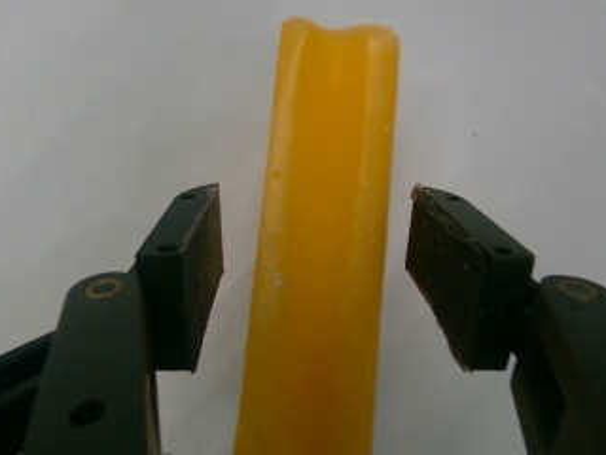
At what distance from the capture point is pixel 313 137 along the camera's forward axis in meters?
0.093

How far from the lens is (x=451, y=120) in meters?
0.164

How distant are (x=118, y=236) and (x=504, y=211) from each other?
0.489 ft

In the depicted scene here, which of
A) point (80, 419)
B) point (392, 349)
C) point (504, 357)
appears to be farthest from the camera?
point (392, 349)

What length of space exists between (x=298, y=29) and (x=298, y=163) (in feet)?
0.106

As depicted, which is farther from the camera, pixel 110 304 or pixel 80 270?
pixel 80 270

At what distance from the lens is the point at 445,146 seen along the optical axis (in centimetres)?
16.3

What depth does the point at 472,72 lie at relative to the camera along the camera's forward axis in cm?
16.6

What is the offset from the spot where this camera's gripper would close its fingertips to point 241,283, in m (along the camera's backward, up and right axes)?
(-0.046, -0.026, -0.024)

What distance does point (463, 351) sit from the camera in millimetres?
82

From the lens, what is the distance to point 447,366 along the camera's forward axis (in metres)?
0.151

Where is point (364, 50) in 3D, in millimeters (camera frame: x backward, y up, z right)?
(-95, 41, 14)

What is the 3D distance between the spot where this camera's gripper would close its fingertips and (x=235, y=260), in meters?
0.057

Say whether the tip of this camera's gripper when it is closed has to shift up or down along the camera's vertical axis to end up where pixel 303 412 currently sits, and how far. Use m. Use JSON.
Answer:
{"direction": "down", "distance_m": 0.043}

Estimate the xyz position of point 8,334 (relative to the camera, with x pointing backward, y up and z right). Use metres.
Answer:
(-0.151, -0.041, -0.112)

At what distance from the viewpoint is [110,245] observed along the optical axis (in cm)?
15.5

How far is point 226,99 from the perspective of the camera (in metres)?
0.162

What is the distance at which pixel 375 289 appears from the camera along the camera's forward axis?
90 mm

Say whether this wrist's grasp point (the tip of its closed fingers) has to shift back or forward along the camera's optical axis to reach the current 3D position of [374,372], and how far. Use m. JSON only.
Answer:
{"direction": "back", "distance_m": 0.018}

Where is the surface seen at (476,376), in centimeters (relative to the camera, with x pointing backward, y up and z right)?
(-15.1, -5.4, 6.3)

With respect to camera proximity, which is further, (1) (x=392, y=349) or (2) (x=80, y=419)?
(1) (x=392, y=349)

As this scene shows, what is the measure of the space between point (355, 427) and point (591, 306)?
0.050m

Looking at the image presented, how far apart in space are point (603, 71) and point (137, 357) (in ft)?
0.652

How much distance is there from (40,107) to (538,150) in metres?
0.199

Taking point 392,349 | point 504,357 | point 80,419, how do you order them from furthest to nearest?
point 392,349 > point 504,357 > point 80,419

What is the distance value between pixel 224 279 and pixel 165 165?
0.050m
